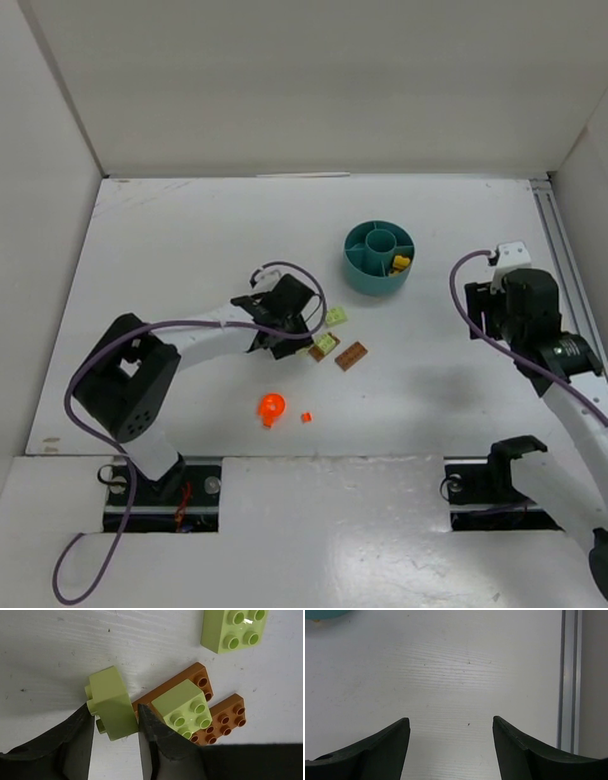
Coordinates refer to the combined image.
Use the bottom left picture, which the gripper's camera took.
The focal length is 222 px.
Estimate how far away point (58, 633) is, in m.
0.124
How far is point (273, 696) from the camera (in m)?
0.218
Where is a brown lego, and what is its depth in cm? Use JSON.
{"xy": [197, 676], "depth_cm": 16.0}
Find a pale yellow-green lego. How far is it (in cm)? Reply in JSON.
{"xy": [109, 702], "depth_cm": 12.3}
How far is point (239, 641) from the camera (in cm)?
14.1
